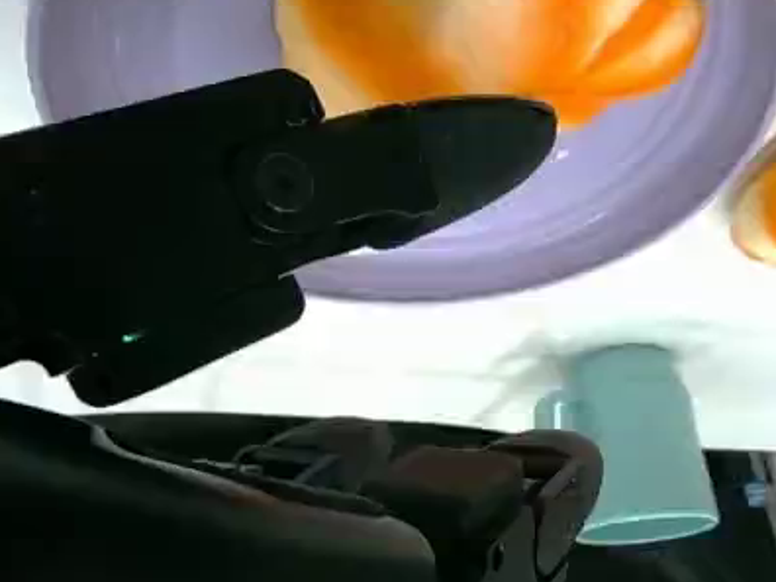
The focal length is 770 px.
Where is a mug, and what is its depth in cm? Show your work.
Location: (622, 398)
Opposite edges: (597, 349), (646, 541)
Size in pixels = √((646 − 597)² + (541 − 349)²) = 198 px
Actual size ≈ 11.7 cm
Depth = focal length × actual size / size in pixels = 770 × 11.7 / 198 = 45.5 cm
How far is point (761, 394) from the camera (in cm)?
52.1
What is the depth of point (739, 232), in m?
0.297
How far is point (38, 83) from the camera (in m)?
0.182
